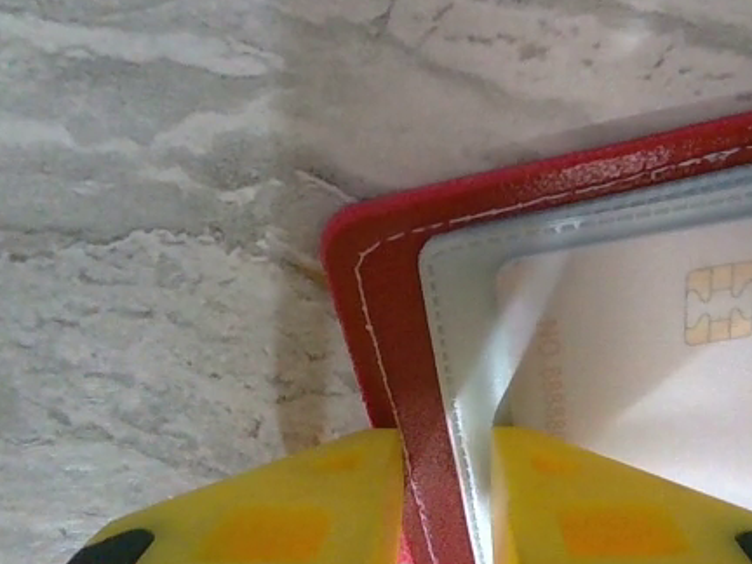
Tell me the end-effector-frame translation to the flat red bifold card holder at 387,314. Report lengths in millimetres.
7 mm left; 26 mm up; 2 mm back.
What is the vertical displacement of the pale whitish credit card at 705,380 from the gripper axis in the tool frame (millimetres)?
12 mm up.
I need to line up with the pale whitish credit card at 705,380. How far sideways (millimetres)?
35 mm right.
